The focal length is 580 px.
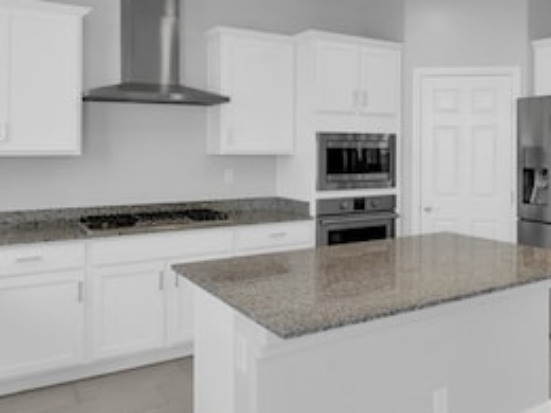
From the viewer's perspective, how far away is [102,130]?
427cm

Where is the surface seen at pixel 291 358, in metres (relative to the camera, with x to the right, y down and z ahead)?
(0.08, 0.52, 2.12)

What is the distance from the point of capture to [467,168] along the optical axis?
4.48 meters

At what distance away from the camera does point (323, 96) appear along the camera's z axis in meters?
4.34

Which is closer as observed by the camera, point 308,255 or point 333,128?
point 308,255

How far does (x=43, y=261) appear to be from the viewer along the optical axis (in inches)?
142

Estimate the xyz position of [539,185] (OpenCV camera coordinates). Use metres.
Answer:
(1.96, -0.15, 4.05)

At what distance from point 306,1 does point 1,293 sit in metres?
3.04

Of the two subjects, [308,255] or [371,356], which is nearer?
[371,356]

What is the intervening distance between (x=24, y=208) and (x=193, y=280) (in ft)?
7.28

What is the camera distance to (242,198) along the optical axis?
474 centimetres

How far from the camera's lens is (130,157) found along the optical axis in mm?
4360

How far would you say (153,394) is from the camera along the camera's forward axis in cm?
359

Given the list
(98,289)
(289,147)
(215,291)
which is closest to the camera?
(215,291)

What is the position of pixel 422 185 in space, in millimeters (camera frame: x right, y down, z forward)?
(1208, -176, 4595)

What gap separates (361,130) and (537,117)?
4.43ft

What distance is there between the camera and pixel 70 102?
3841 mm

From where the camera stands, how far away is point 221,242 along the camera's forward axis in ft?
13.2

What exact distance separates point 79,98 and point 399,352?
2576 millimetres

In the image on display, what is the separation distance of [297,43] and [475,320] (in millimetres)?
2709

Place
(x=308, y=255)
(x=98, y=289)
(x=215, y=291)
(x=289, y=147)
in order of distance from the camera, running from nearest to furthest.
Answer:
(x=215, y=291), (x=308, y=255), (x=98, y=289), (x=289, y=147)

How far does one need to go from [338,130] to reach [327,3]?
1.27 m
